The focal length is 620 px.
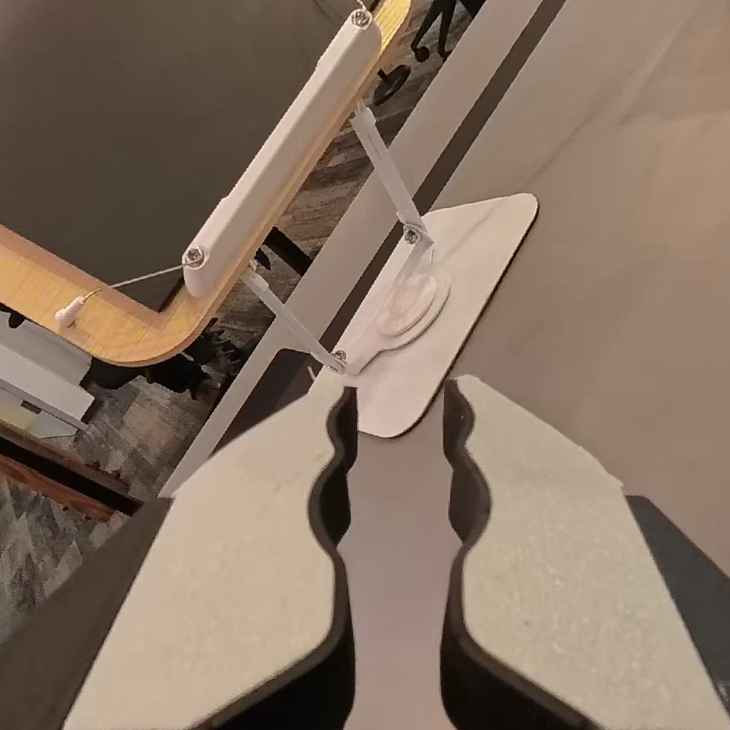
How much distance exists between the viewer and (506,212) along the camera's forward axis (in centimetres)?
51.0

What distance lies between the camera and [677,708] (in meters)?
0.059

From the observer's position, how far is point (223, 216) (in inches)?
15.11

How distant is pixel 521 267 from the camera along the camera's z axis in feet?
1.502

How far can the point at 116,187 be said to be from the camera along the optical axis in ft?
1.365

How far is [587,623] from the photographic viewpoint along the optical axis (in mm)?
69

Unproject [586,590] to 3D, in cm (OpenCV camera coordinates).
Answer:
(2.8, 2.8, 7.3)

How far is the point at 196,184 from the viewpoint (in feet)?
1.344

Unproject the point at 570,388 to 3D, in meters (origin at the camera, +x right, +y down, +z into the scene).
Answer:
(0.121, 0.016, 0.354)

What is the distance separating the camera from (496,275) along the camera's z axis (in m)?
0.469

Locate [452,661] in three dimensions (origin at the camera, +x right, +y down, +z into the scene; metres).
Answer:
(0.011, 0.036, 0.070)

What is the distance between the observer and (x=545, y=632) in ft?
0.223
